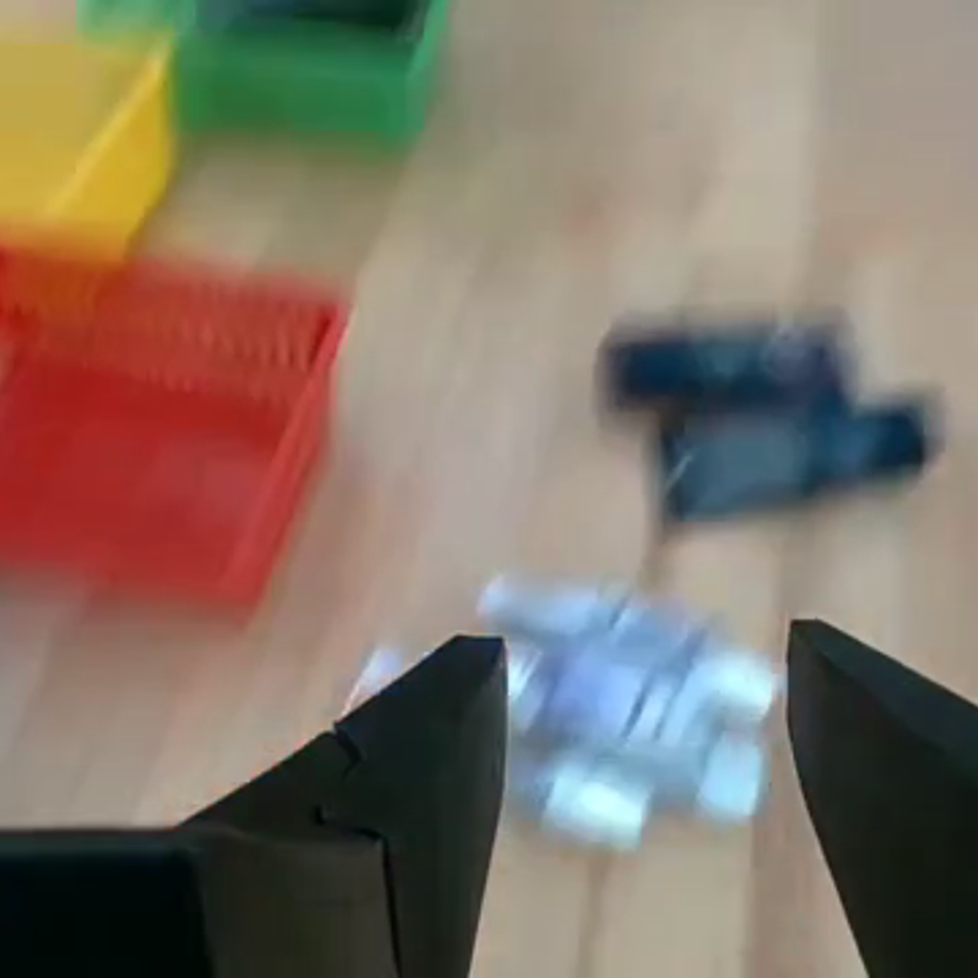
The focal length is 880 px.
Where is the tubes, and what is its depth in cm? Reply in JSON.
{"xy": [609, 713], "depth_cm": 26.6}
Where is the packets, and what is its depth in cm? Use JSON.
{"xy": [764, 433], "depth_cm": 31.7}
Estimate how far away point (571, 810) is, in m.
0.260
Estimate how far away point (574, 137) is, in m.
0.423
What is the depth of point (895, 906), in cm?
7.8
